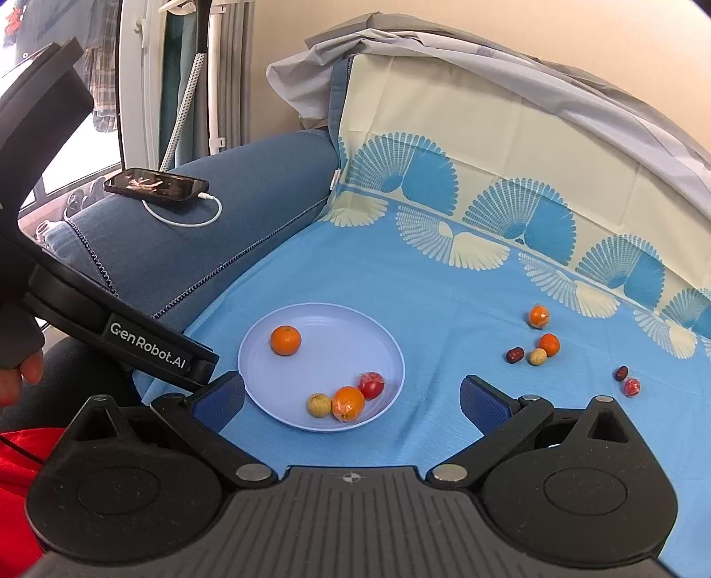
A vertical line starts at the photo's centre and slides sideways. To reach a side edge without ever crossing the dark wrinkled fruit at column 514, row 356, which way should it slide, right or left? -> left
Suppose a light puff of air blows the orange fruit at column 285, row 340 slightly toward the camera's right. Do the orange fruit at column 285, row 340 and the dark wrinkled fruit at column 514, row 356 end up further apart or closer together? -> closer together
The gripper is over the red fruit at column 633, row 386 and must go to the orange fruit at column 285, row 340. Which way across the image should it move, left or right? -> left
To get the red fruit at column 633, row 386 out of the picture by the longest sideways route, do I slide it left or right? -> left
